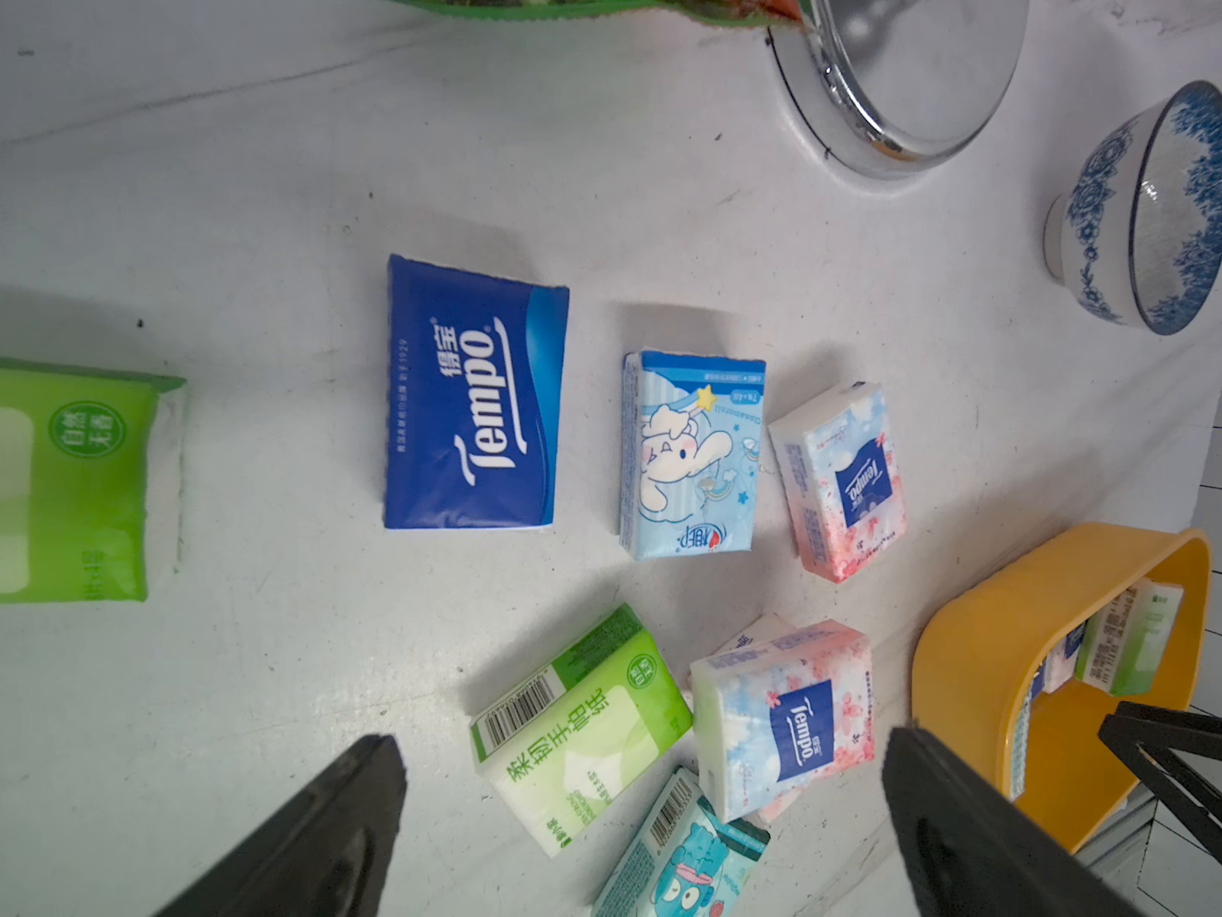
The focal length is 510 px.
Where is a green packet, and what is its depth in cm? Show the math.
Pixel: (25, 460)
Opposite edges: (27, 362), (27, 601)
Apparent size = 601 - 362 = 239 px
True size: about 5.1 cm
Distance from the camera = focal length * true size / apparent size = 510 * 5.1 / 239 = 10.9 cm
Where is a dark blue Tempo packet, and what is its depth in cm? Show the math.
Pixel: (478, 329)
Opposite edges: (389, 391), (560, 394)
Apparent size = sqrt((560 - 389)^2 + (394 - 391)^2) = 171 px
True size: about 5.0 cm
Distance from the camera = focal length * true size / apparent size = 510 * 5.0 / 171 = 14.9 cm
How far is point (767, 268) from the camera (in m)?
0.23
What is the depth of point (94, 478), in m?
0.12
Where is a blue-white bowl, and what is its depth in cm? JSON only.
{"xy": [1125, 212], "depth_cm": 25.2}
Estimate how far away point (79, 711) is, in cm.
14.6
